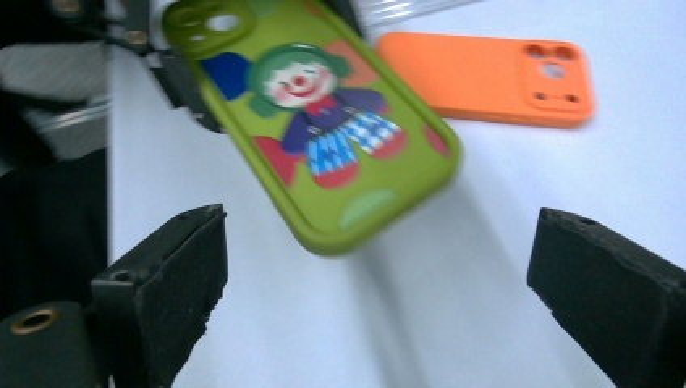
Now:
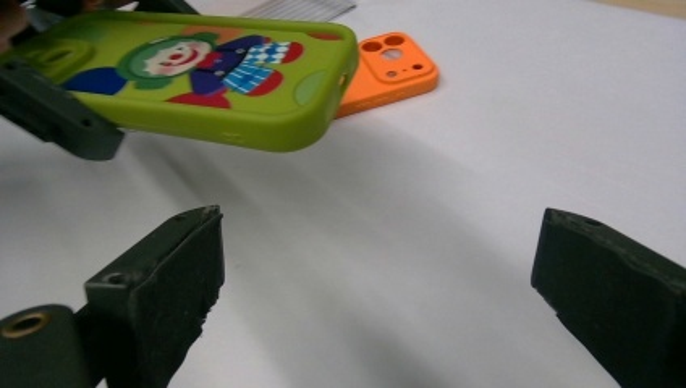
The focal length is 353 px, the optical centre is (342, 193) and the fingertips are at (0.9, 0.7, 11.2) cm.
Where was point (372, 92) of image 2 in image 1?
[510, 110]
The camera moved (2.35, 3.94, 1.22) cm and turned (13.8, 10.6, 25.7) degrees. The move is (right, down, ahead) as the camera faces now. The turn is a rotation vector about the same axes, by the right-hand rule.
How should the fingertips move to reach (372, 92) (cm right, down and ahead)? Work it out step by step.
Same point in image 1: (510, 110)
Lens distortion: small
Corrected for the turn = (510, 110) rotated by (-13.8, -10.6, -25.7) degrees = (403, 152)
Disparity in y = 152 - 92 = 60 px
Pixels from centre = 152 - 193 = -41 px
Depth = (focal length · move down - pixels from centre · move ahead) / disparity = (353 · 3.94 - (-41) · 1.22) / 60 = (1390.82 - (-50.02)) / 60 = 1440.84 / 60 = 24.0 cm
Right of the camera = (x - centre x) · depth / focal length = (372 - 342) · 24.0 / 353 = 2.0 cm
Down from the camera = (y - centre y) · depth / focal length = (92 - 193) · 24.0 / 353 = -6.9 cm
From the fingertips = (right, down, depth) - fingertips = (2.0, -6.9, 24.0) - (0.9, 0.7, 11.2) = (1.1, -7.6, 12.8) cm
Between the fingers? no
